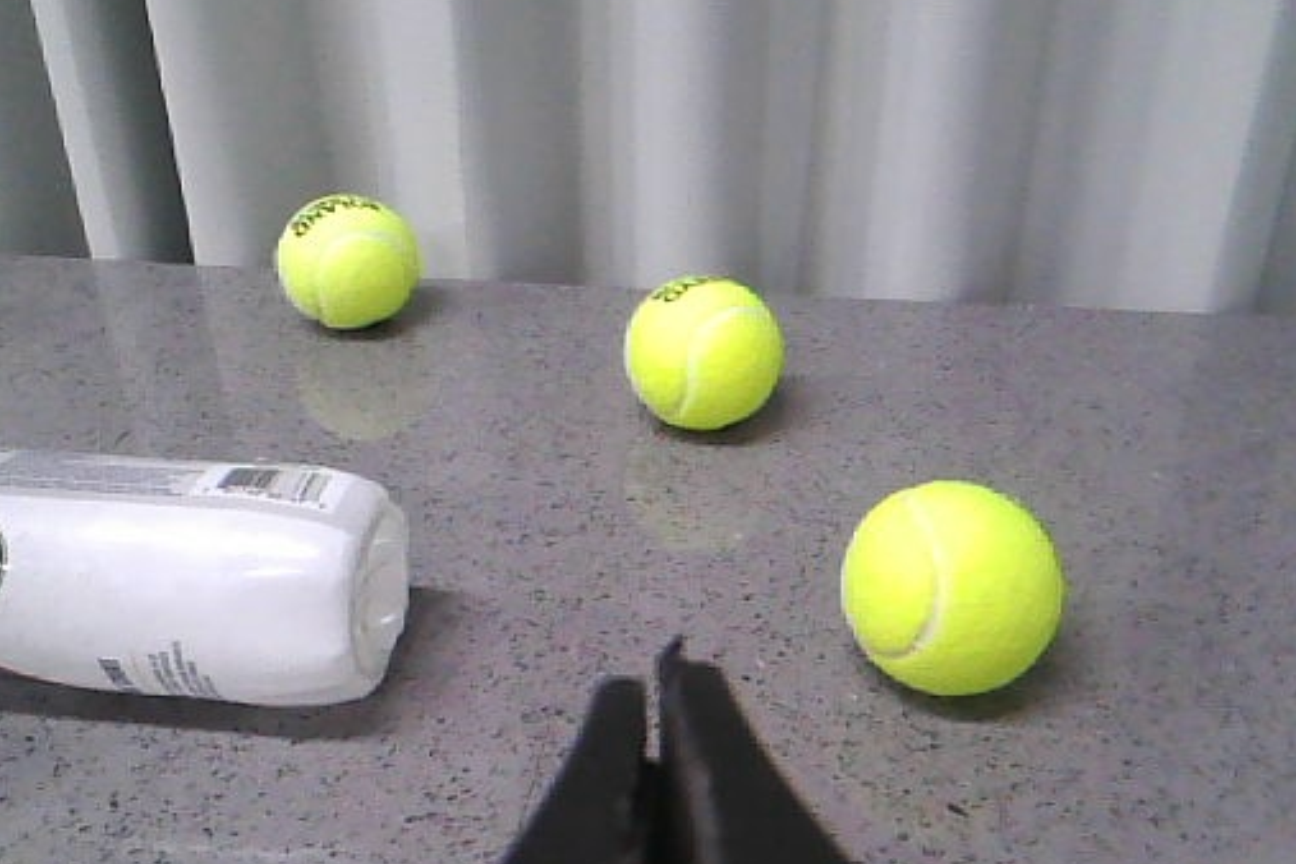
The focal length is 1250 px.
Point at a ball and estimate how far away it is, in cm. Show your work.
Location: (949, 576)
Opposite edges: (842, 587), (1062, 587)
Span in pixels = 1062 - 842 = 220 px
Physical span ≈ 6.5 cm
Depth = focal length * physical span / span in pixels = 1250 * 6.5 / 220 = 36.9 cm
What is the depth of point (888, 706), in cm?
38.9
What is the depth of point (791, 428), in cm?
54.9
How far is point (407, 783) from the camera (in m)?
0.363
